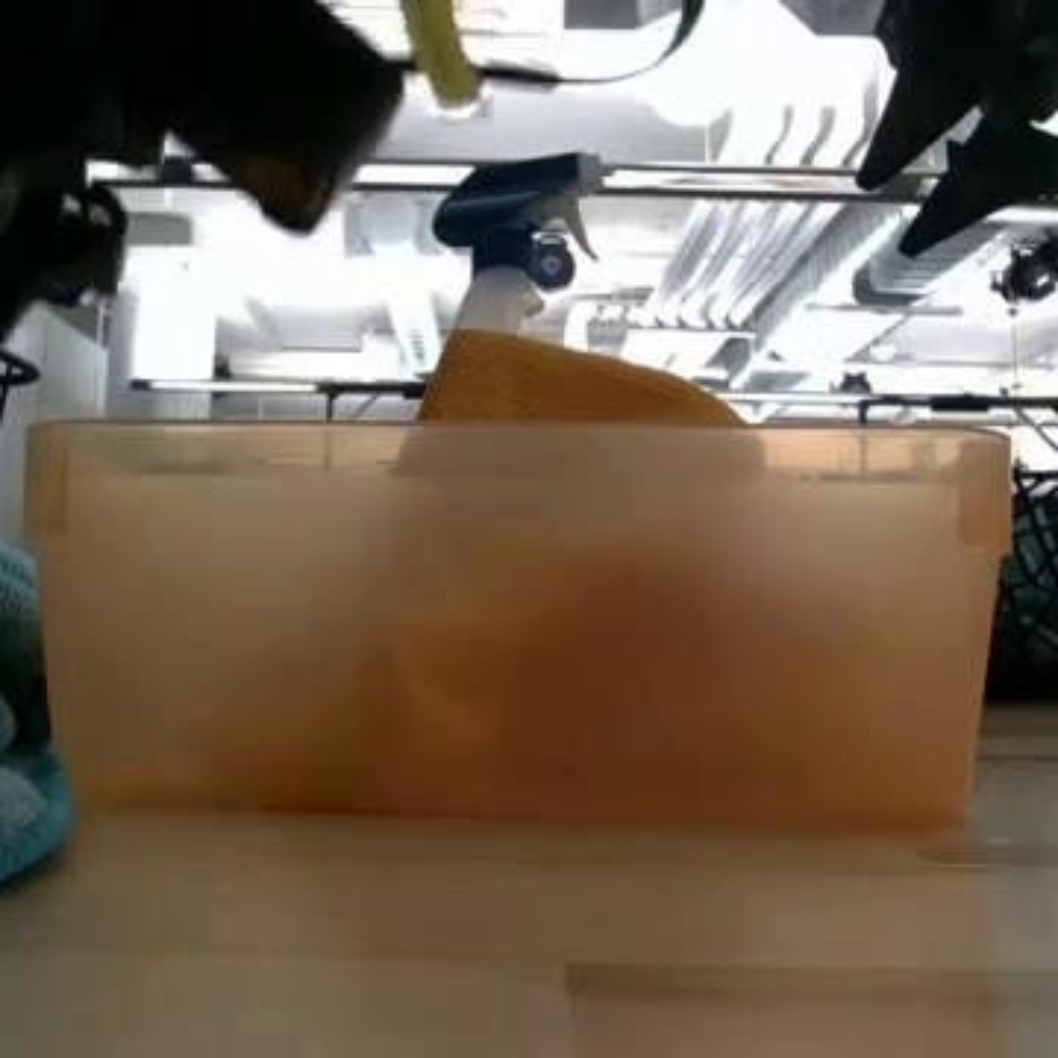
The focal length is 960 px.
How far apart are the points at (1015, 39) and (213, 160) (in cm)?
39.1
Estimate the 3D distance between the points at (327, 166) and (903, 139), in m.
0.375
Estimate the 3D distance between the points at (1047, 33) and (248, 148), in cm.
43.8
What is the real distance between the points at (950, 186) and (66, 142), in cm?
51.8
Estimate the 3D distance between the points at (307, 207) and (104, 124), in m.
0.069
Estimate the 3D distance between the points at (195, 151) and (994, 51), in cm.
38.8
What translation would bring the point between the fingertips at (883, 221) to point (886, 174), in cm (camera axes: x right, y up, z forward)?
-1.5, 1.1, -4.0
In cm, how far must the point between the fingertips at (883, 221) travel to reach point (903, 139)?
5.4
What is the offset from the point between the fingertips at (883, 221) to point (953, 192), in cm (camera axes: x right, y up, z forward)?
4.9, 2.3, 2.0
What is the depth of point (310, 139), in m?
0.216
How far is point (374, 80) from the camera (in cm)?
22.4
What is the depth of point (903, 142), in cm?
48.1
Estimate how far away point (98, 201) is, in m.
0.276
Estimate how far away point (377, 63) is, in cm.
22.4
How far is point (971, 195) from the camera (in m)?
0.542
